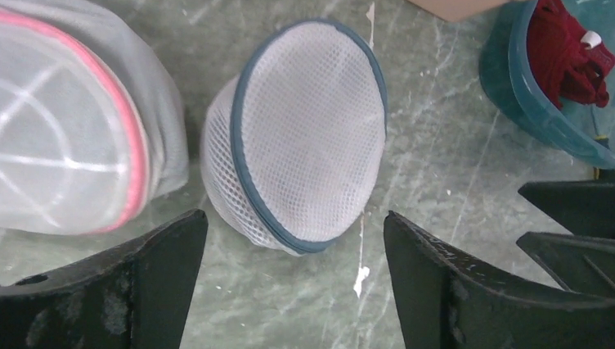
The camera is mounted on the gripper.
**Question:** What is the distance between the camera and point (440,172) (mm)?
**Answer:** 423 mm

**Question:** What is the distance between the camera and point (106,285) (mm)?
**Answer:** 75 mm

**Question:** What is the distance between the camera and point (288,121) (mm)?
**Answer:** 239 mm

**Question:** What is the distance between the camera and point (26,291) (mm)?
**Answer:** 66 mm

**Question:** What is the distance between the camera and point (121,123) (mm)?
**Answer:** 213 mm

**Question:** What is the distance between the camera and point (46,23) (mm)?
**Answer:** 205 mm

